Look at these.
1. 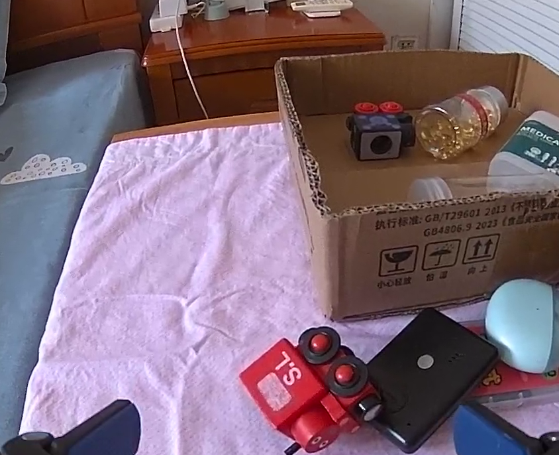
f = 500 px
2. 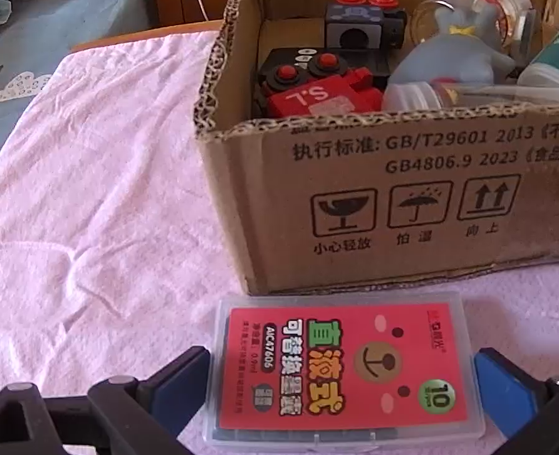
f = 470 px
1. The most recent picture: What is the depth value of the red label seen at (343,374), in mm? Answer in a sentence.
It's about 136 millimetres away.
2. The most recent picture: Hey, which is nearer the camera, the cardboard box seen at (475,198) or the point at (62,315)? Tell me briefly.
The cardboard box seen at (475,198), I think.
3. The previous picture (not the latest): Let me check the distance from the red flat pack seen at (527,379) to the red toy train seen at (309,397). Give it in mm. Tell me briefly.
Roughly 116 millimetres in a straight line.
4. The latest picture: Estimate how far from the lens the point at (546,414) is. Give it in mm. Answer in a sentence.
It's about 72 millimetres away.
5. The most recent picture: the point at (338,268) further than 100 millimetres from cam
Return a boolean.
true
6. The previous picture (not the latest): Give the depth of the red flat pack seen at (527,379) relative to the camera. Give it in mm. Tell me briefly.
About 220 millimetres from the camera.
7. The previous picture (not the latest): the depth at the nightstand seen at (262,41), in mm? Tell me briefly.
Estimated at 901 millimetres.
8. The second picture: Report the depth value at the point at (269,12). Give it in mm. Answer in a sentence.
It's about 322 millimetres away.
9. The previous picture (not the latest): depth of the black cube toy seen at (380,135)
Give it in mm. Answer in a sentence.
It's 367 millimetres away.
